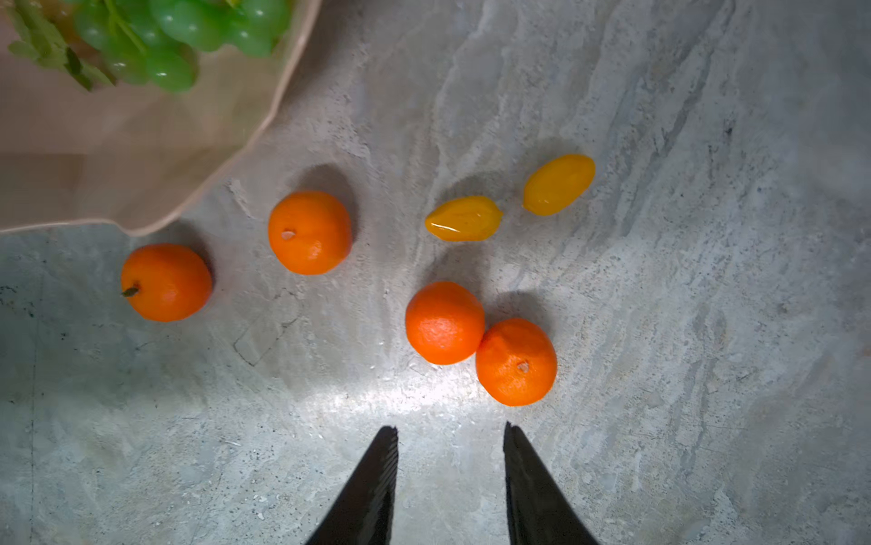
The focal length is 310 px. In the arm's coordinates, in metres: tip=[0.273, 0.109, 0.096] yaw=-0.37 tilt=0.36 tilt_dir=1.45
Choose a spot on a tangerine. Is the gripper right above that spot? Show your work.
Tangerine: pixel (446, 326)
Spot straight below the gripper: (455, 357)
Error right in the image: about -0.004 m
Error up in the image: about 0.017 m
Image right, in the arm's axes = (cos(yaw), sin(yaw)) = (cos(-0.37), sin(-0.37)) = (0.932, -0.362)
Image up, in the arm's axes = (-sin(yaw), cos(yaw)) = (0.362, 0.932)
Move = error right * image right + error up * image up = -0.004 * (0.932, -0.362) + 0.017 * (0.362, 0.932) = (0.002, 0.017) m
New position = tip + move = (0.273, 0.109) + (0.002, 0.017) = (0.275, 0.126) m
Length of the move = sqrt(0.002^2 + 0.017^2) = 0.017 m
Lined up (within 0.02 m)? 0.017 < 0.02, so yes
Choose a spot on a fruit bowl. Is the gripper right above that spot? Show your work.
Fruit bowl: pixel (110, 154)
Spot straight below the gripper: (455, 357)
Error right in the image: about -0.179 m
Error up in the image: about 0.098 m
Image right, in the arm's axes = (cos(yaw), sin(yaw)) = (cos(-0.37), sin(-0.37)) = (0.932, -0.362)
Image up, in the arm's axes = (-sin(yaw), cos(yaw)) = (0.362, 0.932)
Move = error right * image right + error up * image up = -0.179 * (0.932, -0.362) + 0.098 * (0.362, 0.932) = (-0.131, 0.156) m
New position = tip + move = (0.273, 0.109) + (-0.131, 0.156) = (0.142, 0.265) m
Length of the move = sqrt((-0.131)^2 + 0.156^2) = 0.204 m
Lined up (within 0.02 m)? 0.204 >= 0.02, so no
